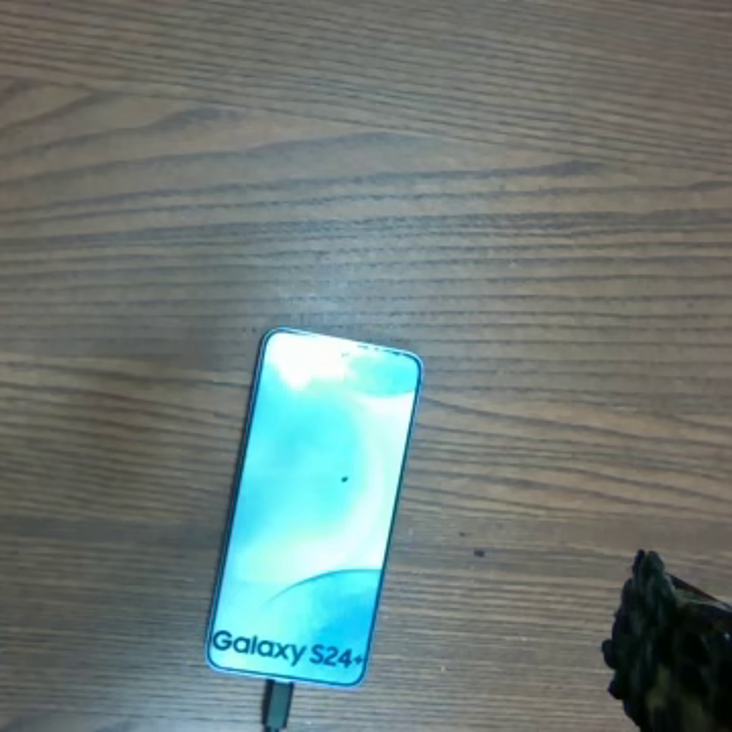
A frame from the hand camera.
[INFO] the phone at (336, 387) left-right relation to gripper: Right
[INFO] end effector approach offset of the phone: 19.5 cm
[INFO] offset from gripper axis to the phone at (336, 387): Right: 1.0 cm; down: 6.8 cm
